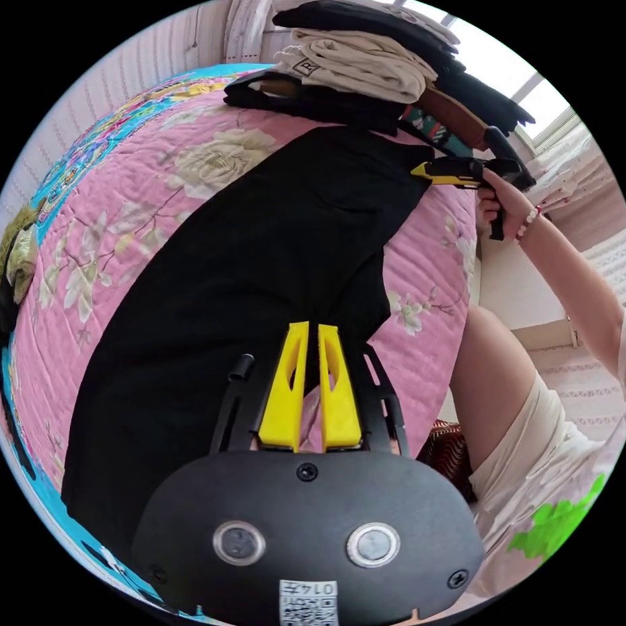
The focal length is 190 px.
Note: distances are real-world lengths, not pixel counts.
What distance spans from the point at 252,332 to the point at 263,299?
39 mm

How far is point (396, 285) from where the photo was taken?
9.08 inches

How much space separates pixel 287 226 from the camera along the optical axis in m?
0.208

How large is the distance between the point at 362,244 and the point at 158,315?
25.7 cm

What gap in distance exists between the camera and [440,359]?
0.224 meters

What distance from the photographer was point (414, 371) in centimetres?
20.8

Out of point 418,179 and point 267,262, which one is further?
point 418,179

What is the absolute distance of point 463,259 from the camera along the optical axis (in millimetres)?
283

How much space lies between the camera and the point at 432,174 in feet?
0.805

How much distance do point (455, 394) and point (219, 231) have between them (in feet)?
1.737

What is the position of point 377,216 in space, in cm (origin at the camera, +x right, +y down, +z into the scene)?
(8.9, -13.6, 23.9)

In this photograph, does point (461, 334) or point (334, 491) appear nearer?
point (334, 491)

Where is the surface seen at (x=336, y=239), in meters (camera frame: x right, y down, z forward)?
(0.028, -0.088, 0.218)

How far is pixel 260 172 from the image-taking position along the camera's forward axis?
227 millimetres

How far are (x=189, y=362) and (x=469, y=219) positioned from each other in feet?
1.930

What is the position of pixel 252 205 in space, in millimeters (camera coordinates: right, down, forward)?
(-76, -136, 212)

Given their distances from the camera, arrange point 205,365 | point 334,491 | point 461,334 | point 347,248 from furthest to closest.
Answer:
point 461,334, point 347,248, point 205,365, point 334,491

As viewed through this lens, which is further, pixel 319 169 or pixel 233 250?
pixel 319 169

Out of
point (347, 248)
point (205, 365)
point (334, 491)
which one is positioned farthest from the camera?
point (347, 248)

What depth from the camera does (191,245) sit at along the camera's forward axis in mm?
190

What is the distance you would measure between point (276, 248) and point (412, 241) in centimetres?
19.9

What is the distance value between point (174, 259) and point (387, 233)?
10.80 inches

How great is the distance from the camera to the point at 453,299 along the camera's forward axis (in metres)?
0.255
